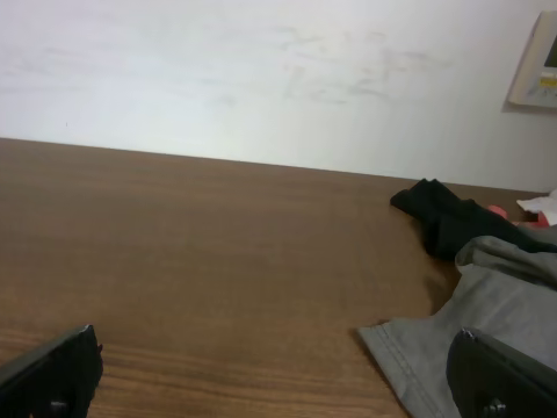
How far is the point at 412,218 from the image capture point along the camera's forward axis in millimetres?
513

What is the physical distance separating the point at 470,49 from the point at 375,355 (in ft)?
1.508

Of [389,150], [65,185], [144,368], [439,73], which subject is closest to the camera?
[144,368]

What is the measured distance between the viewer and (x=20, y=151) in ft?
1.913

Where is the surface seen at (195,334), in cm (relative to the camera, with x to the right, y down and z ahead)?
(-6.8, 10.3, 30.8)

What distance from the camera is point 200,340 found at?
0.995ft

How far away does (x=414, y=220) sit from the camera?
0.511 m

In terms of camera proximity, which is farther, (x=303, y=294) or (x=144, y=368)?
(x=303, y=294)

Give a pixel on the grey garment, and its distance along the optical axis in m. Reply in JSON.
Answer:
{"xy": [510, 314], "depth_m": 0.305}

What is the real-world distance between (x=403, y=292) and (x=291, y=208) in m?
0.188

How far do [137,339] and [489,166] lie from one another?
586 mm

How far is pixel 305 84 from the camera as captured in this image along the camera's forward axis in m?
0.567

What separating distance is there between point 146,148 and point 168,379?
44.1cm

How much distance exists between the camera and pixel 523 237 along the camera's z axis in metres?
0.407

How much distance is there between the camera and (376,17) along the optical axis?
0.518 metres

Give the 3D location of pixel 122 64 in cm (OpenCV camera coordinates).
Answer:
(-23.4, -21.7, 55.9)

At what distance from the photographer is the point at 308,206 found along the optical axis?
519 millimetres

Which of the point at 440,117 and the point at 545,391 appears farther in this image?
the point at 440,117
